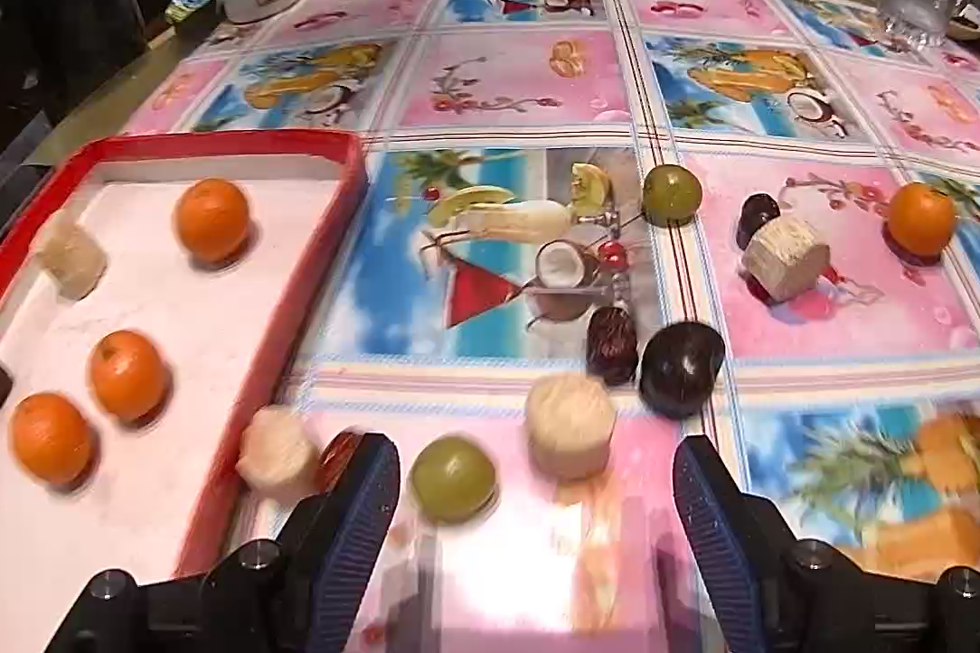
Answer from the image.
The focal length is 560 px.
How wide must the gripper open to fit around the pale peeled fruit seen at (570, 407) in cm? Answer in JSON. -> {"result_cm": 2.4}
